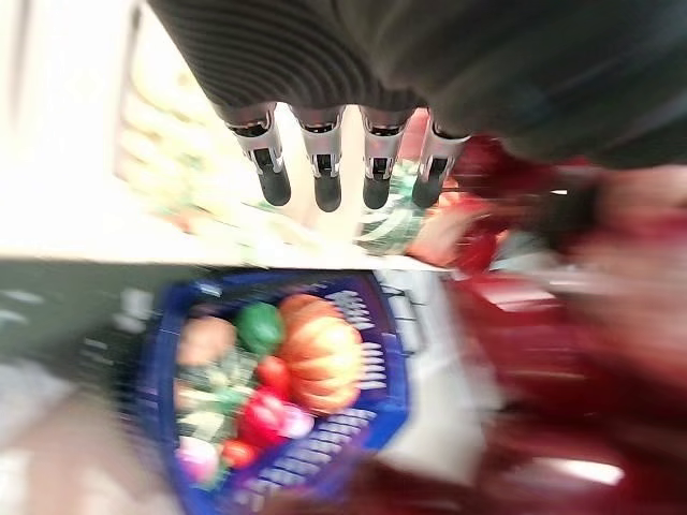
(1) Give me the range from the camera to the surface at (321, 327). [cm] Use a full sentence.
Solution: The scene depth at the surface at (321, 327) is 58.1cm.
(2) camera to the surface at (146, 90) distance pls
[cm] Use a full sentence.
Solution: Seen from the camera, the surface at (146, 90) lies at a depth of 31.9cm.
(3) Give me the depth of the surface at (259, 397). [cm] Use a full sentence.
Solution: From the viewpoint of this photo, the surface at (259, 397) is 54.2cm away.
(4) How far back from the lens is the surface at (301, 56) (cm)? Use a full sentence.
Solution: The surface at (301, 56) sits 6.5cm from the camera.
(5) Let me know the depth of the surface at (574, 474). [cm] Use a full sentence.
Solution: The camera is separated from the surface at (574, 474) by 12.4cm.
